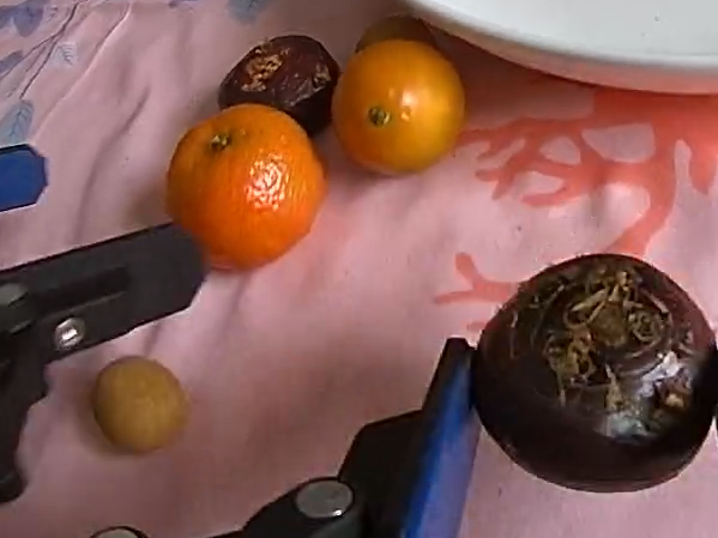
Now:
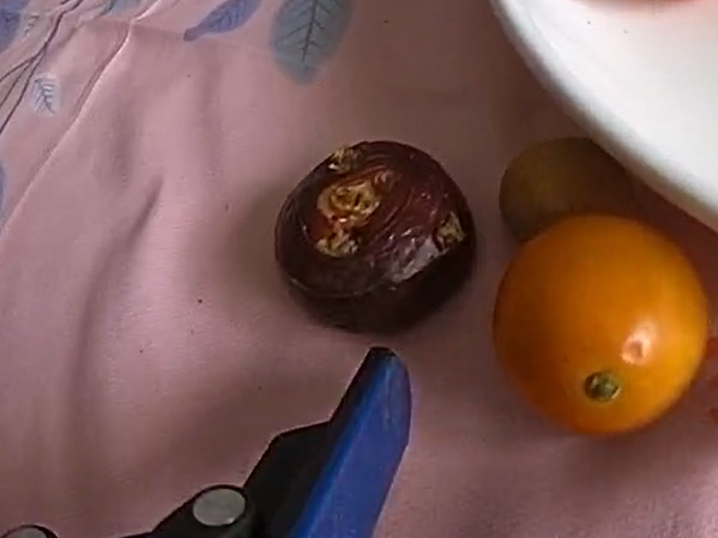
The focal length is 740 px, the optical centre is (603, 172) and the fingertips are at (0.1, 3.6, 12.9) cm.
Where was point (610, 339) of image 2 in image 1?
[390, 95]
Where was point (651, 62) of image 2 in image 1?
out of view
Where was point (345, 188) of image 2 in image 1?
[263, 59]
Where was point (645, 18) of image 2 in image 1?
out of view
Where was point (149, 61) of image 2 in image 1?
[143, 25]
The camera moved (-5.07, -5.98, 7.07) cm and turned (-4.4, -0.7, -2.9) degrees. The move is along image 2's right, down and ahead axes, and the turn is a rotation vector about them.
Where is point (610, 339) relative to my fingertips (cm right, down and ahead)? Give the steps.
Match in image 1: (390, 95)
Lens distortion: small
Corrected for the turn = (390, 95) rotated by (4.4, 0.7, 2.9) degrees = (403, 27)
Shift in y = 27 - 339 = -312 px
Pixels from centre = 27 - 172 = -145 px
Depth = (focal length * move down - pixels from centre * move ahead) / shift = (740 * (-5.98) - (-145) * 7.07) / (-312) = (-4425.2 - (-1025.15)) / (-312) = -3400.05 / (-312) = 10.9 cm
Right of the camera = (x - centre x) * depth / focal length = (610 - 603) * 10.9 / 740 = 0.1 cm
Down from the camera = (y - centre y) * depth / focal length = (339 - 172) * 10.9 / 740 = 2.5 cm
Offset = (right, down, depth) - fingertips = (0.1, 2.5, 10.9) - (0.1, 3.6, 12.9) = (0.0, -1.1, -2.0) cm
Between the fingers? maybe
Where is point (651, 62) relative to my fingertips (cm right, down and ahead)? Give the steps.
Match in image 1: out of view, so can't triangulate
Depth: about 16.0 cm
Right of the camera = (x - centre x) * depth / focal length = (651 - 603) * 16.0 / 740 = 1.0 cm
Down from the camera = (y - centre y) * depth / focal length = (62 - 172) * 16.0 / 740 = -2.4 cm
Offset = (right, down, depth) - fingertips = (1.0, -2.4, 16.0) - (0.1, 3.6, 12.9) = (0.9, -6.0, 3.1) cm
Between the fingers? no
